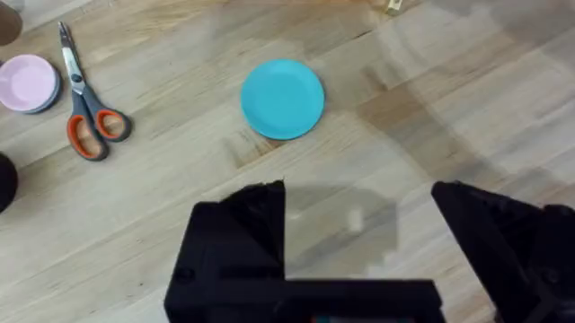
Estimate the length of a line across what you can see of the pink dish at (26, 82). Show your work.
Real span ~ 8.3 cm
Edge pixels: (30, 54), (30, 113)
Span in pixels = 113 - 54 = 59 px
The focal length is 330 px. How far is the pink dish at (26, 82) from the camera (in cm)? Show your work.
Depth = focal length * real span / span in pixels = 330 * 8.3 / 59 = 46.4 cm
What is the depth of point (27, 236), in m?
0.43
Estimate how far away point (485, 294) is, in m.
0.42
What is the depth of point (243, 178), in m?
0.44
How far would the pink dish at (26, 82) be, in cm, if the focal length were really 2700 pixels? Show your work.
Depth = focal length * real span / span in pixels = 2700 * 8.3 / 59 = 379.8 cm
